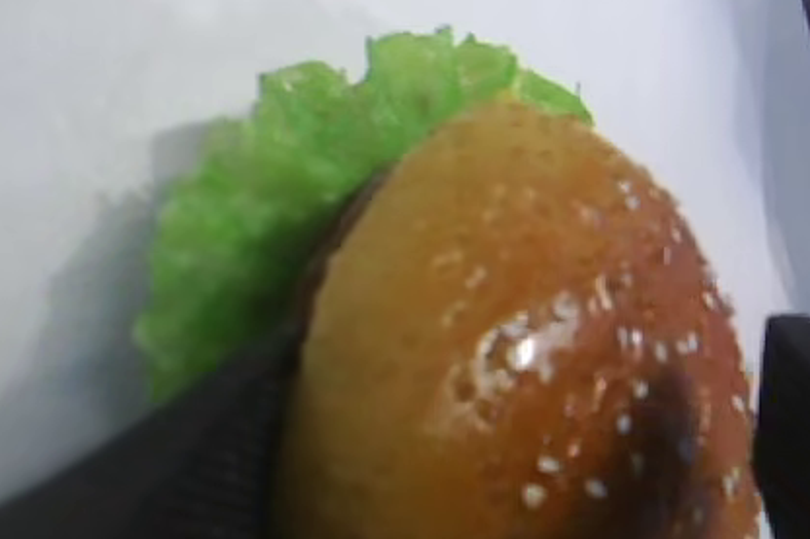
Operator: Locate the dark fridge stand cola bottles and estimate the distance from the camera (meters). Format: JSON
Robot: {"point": null, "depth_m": null}
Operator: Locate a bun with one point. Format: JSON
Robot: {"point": [528, 444]}
